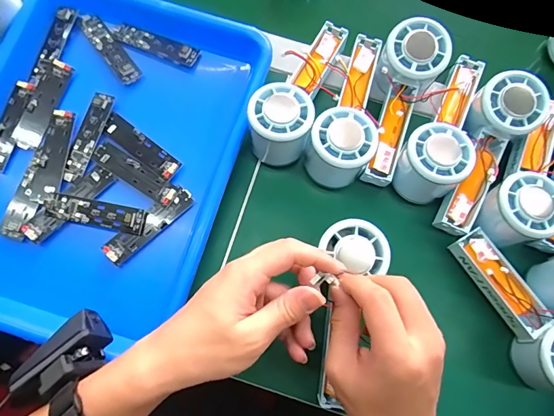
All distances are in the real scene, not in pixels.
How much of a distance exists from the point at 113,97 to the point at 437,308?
385 millimetres

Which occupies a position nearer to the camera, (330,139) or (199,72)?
(330,139)

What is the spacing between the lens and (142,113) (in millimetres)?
403

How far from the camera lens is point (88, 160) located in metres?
0.388

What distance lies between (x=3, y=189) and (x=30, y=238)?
0.198 feet

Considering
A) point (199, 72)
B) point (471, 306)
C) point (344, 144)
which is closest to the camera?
point (344, 144)

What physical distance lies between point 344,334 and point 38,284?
0.274m

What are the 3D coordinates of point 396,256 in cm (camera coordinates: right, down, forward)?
(12.2, 5.0, 41.2)

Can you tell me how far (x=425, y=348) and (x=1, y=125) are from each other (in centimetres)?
42.3

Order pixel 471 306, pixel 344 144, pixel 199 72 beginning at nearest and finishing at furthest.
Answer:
1. pixel 344 144
2. pixel 471 306
3. pixel 199 72

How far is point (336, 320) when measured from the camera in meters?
0.293

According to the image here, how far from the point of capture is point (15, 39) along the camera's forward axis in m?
0.396

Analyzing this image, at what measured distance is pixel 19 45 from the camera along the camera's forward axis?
39.8 cm

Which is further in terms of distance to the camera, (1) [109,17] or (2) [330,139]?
(1) [109,17]

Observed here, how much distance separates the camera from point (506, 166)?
0.389m

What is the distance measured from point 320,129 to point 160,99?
0.570ft

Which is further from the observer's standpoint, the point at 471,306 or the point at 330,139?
the point at 471,306

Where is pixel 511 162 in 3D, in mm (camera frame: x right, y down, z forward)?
(225, -43, 385)

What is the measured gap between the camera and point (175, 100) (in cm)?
41.3

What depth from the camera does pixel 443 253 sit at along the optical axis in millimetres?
386

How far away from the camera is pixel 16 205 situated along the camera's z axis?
37.5 cm

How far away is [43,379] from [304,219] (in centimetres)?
26.1

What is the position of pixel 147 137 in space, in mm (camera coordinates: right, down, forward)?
(-126, -68, 391)
